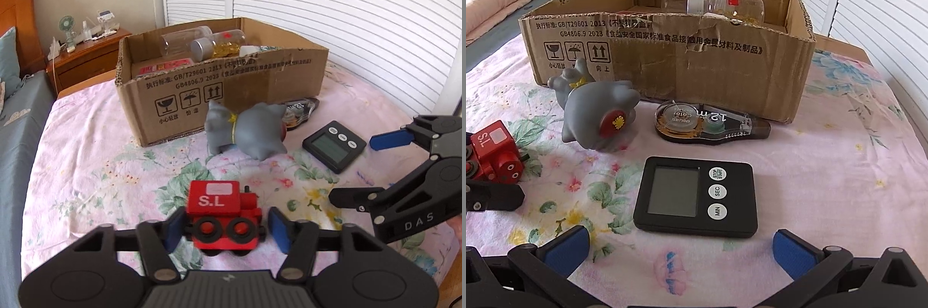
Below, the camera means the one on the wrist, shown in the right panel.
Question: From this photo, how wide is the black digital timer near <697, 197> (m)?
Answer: roughly 0.068 m

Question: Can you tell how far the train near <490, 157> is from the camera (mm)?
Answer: roughly 158 mm

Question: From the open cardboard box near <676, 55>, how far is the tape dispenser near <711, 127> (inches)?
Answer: roughly 2.3 in

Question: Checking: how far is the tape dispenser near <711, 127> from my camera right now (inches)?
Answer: roughly 8.0 in

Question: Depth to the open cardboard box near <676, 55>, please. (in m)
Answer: roughly 0.198 m

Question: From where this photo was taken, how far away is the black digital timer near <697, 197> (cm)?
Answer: roughly 16.3 cm

